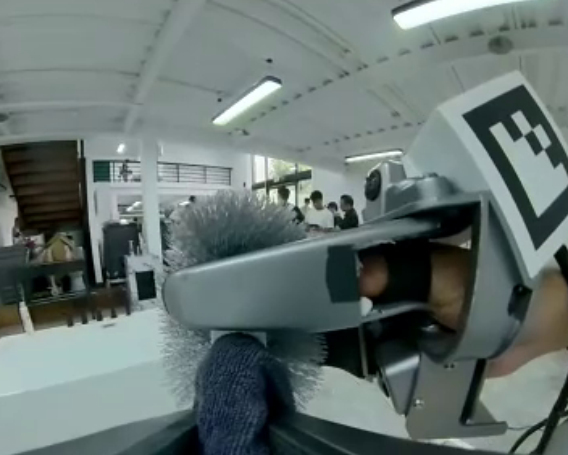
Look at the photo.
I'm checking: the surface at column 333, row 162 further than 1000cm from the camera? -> No
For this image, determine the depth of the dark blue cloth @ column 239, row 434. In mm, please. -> 56mm
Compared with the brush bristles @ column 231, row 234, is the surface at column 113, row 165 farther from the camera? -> Yes
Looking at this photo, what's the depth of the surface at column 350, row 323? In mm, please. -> 88mm
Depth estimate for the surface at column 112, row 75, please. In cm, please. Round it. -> 199cm
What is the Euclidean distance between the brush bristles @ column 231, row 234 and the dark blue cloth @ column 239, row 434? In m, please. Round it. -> 0.08m
